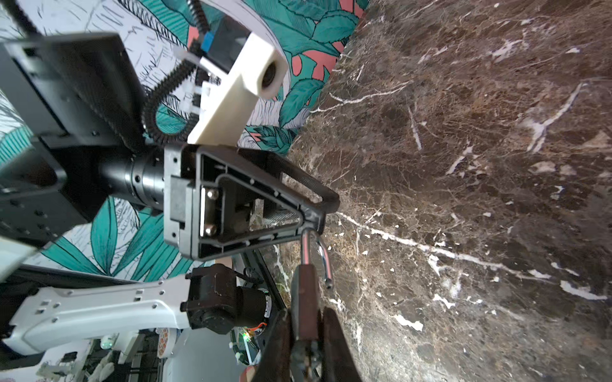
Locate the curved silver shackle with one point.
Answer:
(323, 255)

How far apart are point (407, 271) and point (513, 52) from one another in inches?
10.99

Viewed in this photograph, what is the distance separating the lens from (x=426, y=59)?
0.356 metres

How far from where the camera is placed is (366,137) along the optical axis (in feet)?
1.288

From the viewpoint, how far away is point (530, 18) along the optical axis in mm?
258

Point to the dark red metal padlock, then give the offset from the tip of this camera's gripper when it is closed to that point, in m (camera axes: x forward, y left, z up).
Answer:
(306, 290), offset (-0.009, -0.002, 0.016)

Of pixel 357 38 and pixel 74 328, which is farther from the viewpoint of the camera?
pixel 357 38

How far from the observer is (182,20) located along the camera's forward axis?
0.454 meters

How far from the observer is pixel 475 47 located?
29.7 centimetres

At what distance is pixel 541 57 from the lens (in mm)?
236

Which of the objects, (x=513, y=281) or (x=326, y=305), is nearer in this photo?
(x=513, y=281)

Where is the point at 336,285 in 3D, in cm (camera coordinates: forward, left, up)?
(32.4, -5.0, -12.3)

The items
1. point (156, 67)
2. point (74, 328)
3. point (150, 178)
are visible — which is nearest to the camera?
point (150, 178)

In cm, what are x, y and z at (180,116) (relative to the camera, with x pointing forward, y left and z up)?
(51.3, 29.4, 18.3)

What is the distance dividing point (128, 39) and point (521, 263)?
68.7 centimetres

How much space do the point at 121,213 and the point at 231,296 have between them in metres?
0.406

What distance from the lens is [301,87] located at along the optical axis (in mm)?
624

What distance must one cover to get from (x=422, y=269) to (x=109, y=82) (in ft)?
1.059

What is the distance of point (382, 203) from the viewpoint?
31.8cm
